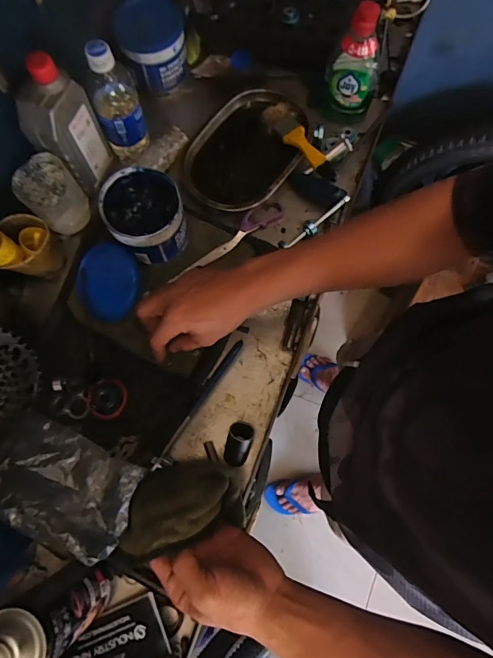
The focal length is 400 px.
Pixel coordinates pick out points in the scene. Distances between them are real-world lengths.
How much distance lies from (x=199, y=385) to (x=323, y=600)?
272mm

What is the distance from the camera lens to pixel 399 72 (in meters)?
0.658

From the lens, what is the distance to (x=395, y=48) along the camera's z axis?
65.8 cm

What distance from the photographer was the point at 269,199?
23.68 inches

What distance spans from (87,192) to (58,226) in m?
0.065

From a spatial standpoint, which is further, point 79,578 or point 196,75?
point 196,75

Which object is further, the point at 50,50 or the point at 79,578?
the point at 50,50

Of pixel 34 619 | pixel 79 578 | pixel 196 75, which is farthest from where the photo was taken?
pixel 196 75

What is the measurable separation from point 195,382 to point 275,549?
0.936m

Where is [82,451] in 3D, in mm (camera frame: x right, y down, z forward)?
(-202, 151, 494)

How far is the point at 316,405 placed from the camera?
4.415 feet

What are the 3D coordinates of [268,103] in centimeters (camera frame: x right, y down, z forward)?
(3.5, -35.6, 63.2)

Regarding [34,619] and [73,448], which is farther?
[73,448]

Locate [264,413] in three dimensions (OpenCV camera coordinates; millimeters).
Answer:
(23, 109, 516)

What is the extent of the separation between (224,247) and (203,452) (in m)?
0.283

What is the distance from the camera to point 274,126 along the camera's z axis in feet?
2.014

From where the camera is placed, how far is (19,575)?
474mm

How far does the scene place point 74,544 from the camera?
44.0 centimetres

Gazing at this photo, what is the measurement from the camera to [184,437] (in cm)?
51.6

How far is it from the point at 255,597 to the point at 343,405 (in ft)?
0.723

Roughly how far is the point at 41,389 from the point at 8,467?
98 mm

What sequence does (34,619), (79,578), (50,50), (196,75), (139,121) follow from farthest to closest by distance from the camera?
(196,75) → (139,121) → (50,50) → (79,578) → (34,619)

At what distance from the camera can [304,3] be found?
626 mm
